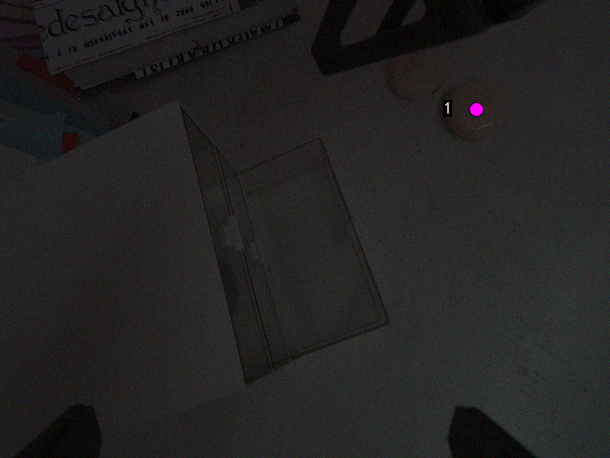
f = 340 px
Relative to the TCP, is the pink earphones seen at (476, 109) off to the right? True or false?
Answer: True.
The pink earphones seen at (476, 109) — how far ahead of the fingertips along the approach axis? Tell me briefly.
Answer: Estimated 0.238 meters.
